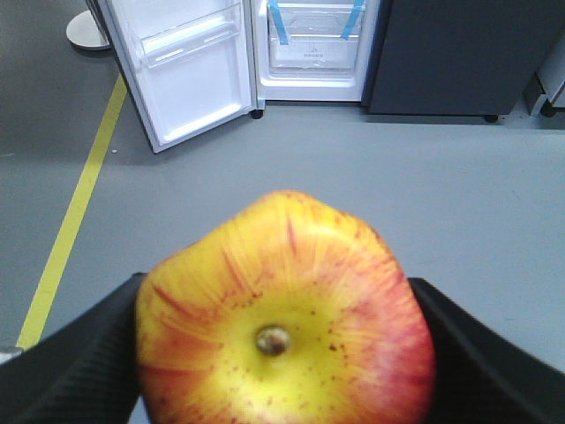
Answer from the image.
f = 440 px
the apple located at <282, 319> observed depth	10 cm
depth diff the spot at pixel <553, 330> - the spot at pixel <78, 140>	-39 cm
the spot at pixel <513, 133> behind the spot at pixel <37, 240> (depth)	21 cm
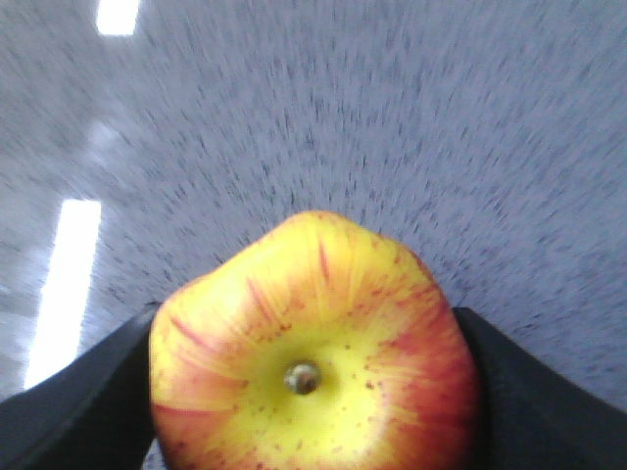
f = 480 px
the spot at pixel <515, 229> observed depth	24 cm
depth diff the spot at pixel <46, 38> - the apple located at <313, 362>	19 cm
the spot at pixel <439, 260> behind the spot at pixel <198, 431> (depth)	16 cm
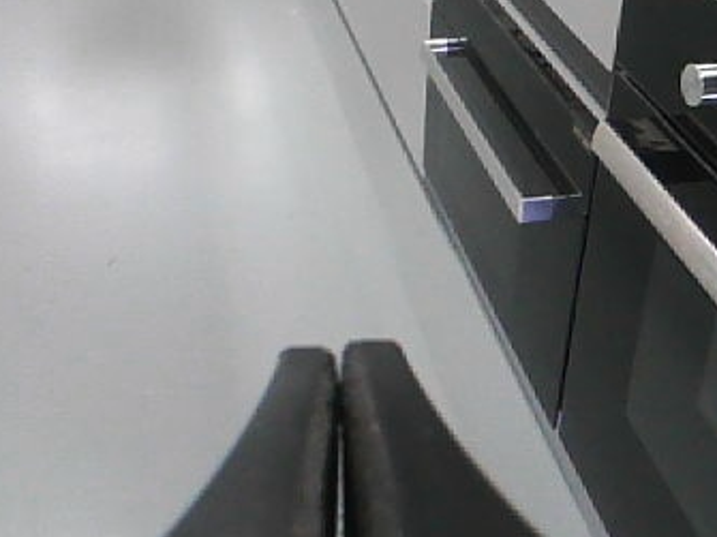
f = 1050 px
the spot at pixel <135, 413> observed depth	143 cm
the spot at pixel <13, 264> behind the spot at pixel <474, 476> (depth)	160 cm
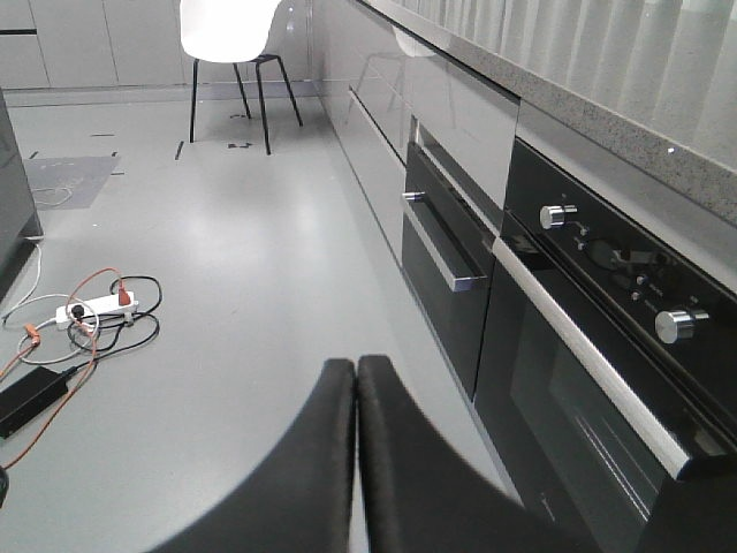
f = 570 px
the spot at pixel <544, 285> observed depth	78 cm
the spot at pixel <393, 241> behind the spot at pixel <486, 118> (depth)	89 cm
